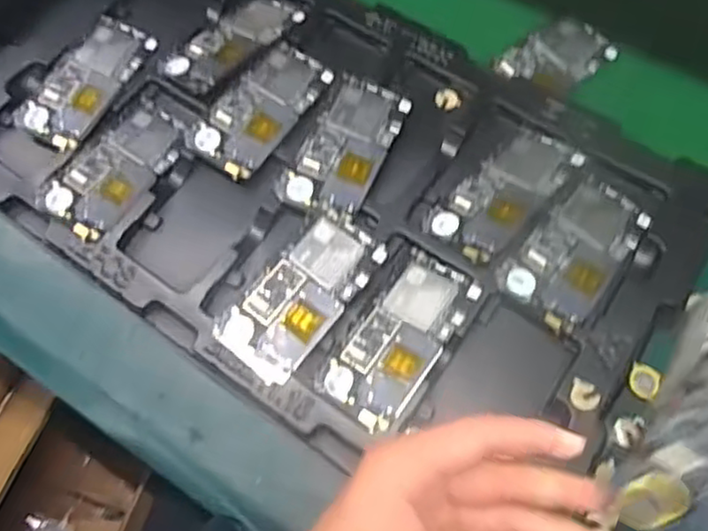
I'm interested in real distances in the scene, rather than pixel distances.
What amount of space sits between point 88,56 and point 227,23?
0.395 feet

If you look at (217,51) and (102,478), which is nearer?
(217,51)

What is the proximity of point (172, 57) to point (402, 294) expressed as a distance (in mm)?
279

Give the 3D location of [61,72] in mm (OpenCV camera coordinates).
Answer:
(-247, -164, 563)

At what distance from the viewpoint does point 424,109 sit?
55.0 cm

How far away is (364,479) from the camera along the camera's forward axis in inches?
12.89

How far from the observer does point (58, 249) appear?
515 mm

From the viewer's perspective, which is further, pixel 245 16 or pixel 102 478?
pixel 102 478

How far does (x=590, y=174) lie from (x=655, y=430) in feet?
0.855

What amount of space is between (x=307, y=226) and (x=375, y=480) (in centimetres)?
22.6

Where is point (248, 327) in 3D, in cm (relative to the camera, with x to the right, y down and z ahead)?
(-7.3, 4.1, 48.1)

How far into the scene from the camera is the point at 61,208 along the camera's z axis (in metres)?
0.517

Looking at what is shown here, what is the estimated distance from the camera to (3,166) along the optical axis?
52.7 centimetres

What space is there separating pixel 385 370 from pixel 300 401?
0.061 m

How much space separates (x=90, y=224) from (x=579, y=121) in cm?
38.5

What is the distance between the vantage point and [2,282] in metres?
0.519

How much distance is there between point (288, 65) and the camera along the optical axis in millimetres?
562

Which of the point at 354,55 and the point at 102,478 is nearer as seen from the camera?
the point at 354,55

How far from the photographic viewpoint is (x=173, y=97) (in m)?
0.555

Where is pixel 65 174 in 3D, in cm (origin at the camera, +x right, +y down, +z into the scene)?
(-22.5, -7.2, 52.9)

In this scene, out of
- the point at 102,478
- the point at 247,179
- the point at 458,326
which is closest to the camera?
the point at 458,326

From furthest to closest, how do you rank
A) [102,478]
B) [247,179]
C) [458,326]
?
[102,478]
[247,179]
[458,326]

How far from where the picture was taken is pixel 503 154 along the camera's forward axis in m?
0.542
